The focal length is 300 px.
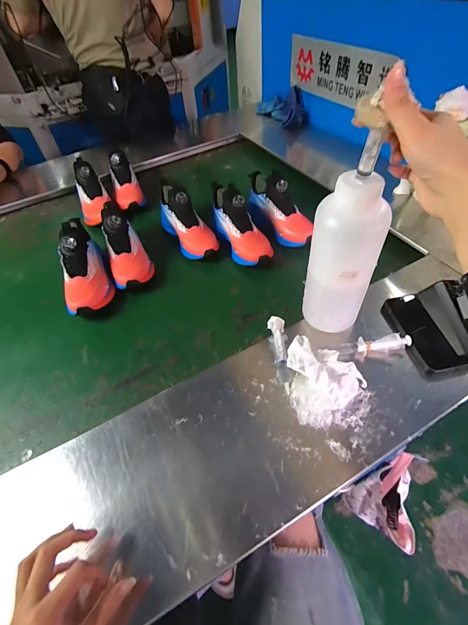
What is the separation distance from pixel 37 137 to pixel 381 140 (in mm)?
1632

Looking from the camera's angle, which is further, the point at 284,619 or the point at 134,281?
the point at 134,281

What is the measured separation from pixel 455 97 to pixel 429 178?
539mm

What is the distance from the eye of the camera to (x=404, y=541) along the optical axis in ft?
2.524

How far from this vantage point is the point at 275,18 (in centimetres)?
101.2

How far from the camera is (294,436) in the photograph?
16.39 inches

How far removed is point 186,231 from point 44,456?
0.502m

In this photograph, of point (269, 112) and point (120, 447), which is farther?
point (269, 112)

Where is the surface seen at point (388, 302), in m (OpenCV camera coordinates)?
(0.274, -0.018, 0.538)

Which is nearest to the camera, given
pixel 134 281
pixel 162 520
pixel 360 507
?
pixel 162 520

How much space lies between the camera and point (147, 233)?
0.810 meters

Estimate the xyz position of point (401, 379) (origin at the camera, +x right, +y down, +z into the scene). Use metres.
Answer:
(0.253, 0.101, 0.459)

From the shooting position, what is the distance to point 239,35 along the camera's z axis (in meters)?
1.199

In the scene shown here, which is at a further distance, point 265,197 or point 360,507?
point 360,507

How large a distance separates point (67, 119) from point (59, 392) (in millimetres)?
1305

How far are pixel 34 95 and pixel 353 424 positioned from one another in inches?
65.14

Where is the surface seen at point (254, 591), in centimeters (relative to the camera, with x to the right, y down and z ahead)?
(2.6, 36.1, 39.3)

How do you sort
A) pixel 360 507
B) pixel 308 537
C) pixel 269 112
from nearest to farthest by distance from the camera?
pixel 308 537 → pixel 360 507 → pixel 269 112

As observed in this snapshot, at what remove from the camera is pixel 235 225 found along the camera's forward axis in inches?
26.26

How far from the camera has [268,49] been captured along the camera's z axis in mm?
1098

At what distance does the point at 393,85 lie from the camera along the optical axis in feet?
0.833

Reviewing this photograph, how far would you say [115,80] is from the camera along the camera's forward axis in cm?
104.9

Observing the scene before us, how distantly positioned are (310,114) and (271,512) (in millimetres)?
1193
